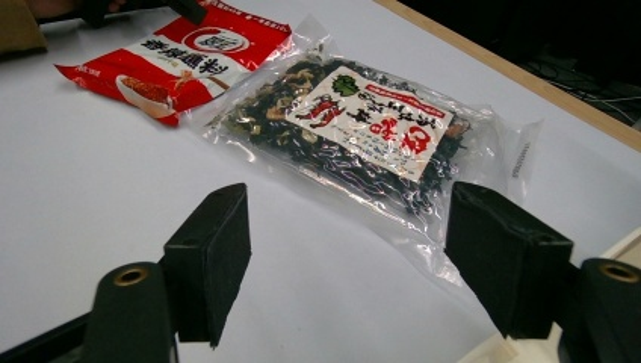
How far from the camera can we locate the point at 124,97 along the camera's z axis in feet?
1.017

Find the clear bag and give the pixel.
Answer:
[356, 129]

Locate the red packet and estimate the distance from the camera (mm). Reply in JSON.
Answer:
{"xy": [174, 61], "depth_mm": 352}

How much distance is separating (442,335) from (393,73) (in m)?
0.285

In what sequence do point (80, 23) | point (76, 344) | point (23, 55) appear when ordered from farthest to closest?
point (80, 23), point (23, 55), point (76, 344)

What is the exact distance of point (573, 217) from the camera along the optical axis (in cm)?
25.4

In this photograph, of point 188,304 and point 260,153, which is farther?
point 260,153

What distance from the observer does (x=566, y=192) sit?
0.270m

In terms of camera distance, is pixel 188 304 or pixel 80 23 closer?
pixel 188 304

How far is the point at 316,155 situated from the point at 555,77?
6.327 ft

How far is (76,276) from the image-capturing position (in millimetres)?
204

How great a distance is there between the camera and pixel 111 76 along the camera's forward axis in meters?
0.313

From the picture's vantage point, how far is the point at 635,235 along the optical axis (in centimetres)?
18.2

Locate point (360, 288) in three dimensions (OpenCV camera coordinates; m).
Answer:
(0.026, 0.067, 0.208)

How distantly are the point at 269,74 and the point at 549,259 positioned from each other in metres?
0.313

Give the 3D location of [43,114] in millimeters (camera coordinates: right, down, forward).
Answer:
(-256, -62, 302)

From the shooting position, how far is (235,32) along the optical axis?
1.356 ft

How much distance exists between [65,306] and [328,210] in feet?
0.567

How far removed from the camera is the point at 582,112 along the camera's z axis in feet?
1.233
